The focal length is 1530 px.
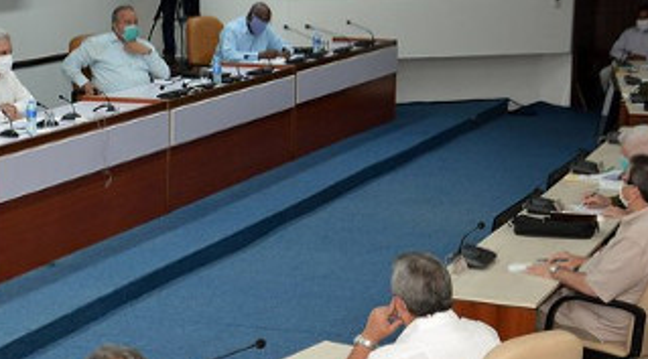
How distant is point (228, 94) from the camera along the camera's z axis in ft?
31.6

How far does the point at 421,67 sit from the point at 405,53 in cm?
77

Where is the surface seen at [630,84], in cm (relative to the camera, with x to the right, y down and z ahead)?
(234, -73, 1185)

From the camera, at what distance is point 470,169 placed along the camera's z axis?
11.4 metres

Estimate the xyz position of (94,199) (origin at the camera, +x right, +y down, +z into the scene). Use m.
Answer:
(-1.22, 0.11, 8.09)

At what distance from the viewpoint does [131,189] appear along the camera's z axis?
8.48 meters

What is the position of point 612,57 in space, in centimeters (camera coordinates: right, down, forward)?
(270, -114, 1455)

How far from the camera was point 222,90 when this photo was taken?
9.58 metres

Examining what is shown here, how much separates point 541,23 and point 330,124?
3.79 m

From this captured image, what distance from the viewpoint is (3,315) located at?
6757 millimetres

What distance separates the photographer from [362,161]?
11004 mm

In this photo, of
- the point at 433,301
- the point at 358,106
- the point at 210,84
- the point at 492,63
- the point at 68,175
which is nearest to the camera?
the point at 433,301

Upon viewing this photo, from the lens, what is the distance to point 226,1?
13.4m

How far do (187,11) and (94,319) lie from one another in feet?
20.7

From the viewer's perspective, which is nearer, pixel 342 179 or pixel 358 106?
pixel 342 179

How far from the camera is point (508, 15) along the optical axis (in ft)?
47.7

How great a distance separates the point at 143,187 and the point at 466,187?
2.86 metres

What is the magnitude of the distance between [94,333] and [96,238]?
4.33 feet

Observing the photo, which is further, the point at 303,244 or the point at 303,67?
the point at 303,67

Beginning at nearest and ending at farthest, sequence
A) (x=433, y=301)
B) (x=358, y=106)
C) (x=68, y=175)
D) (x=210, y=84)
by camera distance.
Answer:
(x=433, y=301) → (x=68, y=175) → (x=210, y=84) → (x=358, y=106)

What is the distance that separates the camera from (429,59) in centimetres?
1487

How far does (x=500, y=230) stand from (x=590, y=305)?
85 centimetres

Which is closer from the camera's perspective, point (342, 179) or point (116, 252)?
point (116, 252)
